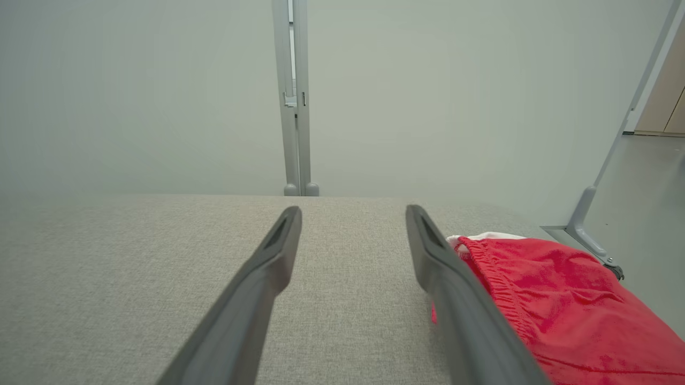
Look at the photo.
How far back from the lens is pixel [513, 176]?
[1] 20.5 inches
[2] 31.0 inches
[2]
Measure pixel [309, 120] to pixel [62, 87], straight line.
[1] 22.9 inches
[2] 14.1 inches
[1]
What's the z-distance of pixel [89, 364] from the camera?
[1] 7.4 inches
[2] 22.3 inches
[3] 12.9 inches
[1]
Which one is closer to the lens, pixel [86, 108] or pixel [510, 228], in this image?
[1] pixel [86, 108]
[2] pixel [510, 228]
[2]
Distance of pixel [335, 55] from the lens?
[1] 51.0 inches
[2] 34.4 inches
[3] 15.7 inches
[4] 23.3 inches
[4]
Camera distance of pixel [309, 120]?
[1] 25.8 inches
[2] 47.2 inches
[1]
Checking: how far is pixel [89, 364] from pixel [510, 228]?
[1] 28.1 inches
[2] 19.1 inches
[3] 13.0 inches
[2]
